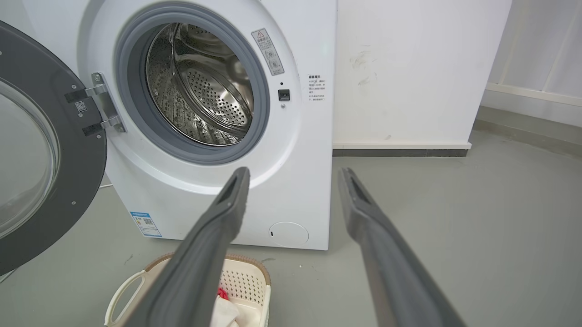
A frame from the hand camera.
The scene depth at the white wall at <400, 68> is 92 cm.
Along the camera's viewing axis, point <123, 245> is 76 cm out.
Point <459, 100> has a depth from the camera of 95 cm.
The depth of point <270, 42> is 40 cm.
From the viewpoint of this photo, point <180, 216> is 66 cm away.
Relative to the camera, point <144, 58> sits at a depth of 50 cm.
Along the camera's viewing axis, point <367, 161> is 110 cm out.
